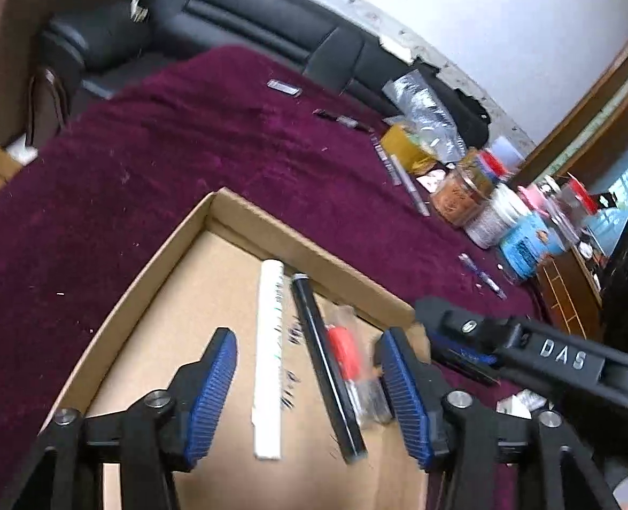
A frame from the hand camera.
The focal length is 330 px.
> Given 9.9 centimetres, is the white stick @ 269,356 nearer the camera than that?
nope
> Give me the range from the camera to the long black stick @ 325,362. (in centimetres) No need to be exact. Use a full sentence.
From the lens, the long black stick @ 325,362 is about 21 centimetres away.
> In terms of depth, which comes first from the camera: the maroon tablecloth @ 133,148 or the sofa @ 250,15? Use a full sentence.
Of the sofa @ 250,15 and the maroon tablecloth @ 133,148, the one nearer the lens is the maroon tablecloth.
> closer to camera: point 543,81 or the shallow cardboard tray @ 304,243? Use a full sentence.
Looking at point 543,81 and the shallow cardboard tray @ 304,243, what sits nearer the lens is the shallow cardboard tray @ 304,243.
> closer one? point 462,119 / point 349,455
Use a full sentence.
Measured from the camera, the closer of point 462,119 and point 349,455 is point 349,455.
